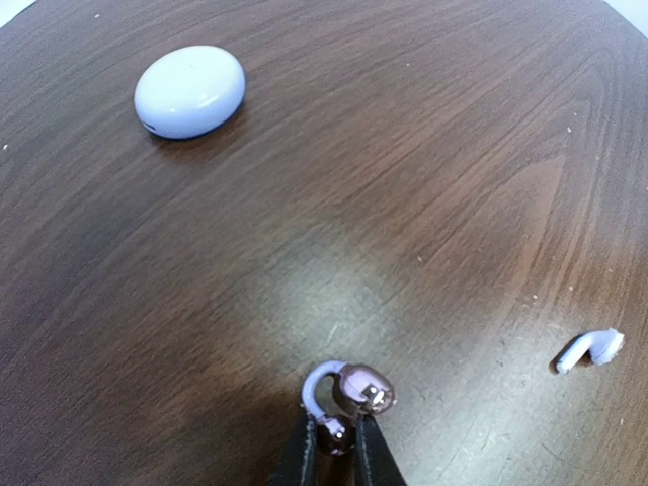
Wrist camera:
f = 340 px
Input: I'm trying to figure out if the spot at pixel (379, 173) or the spot at pixel (609, 81) is closer to the camera. Which?
Output: The spot at pixel (379, 173).
Input: What's the range from the camera to the spot at pixel (181, 178)? No need to be exact.
Output: 12 cm.
Input: Between the spot at pixel (397, 260) and the spot at pixel (483, 44), which is nearer the lens?
Output: The spot at pixel (397, 260).
